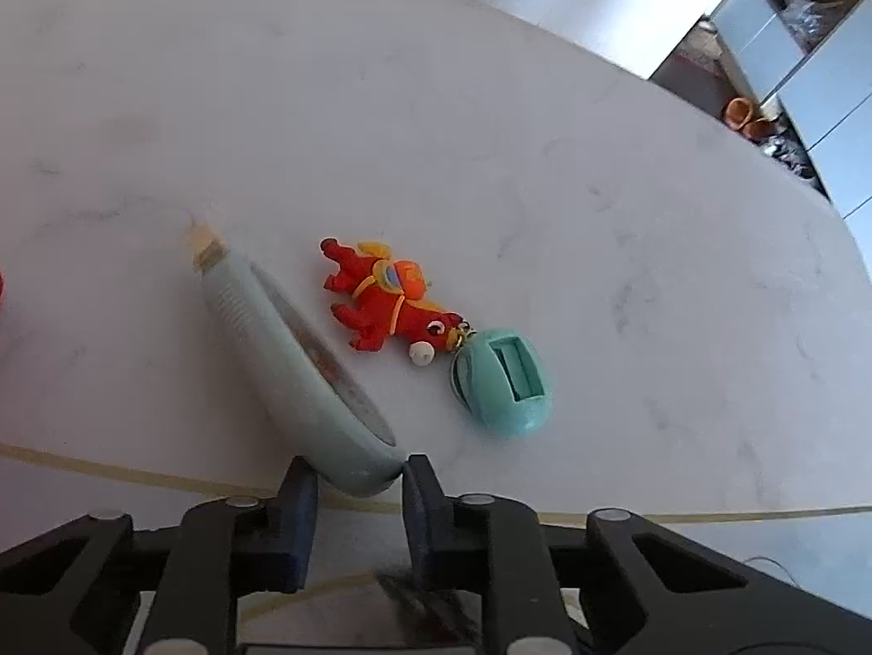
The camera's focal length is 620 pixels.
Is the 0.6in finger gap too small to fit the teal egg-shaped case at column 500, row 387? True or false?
True.

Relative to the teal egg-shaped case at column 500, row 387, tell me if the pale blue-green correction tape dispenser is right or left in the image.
left

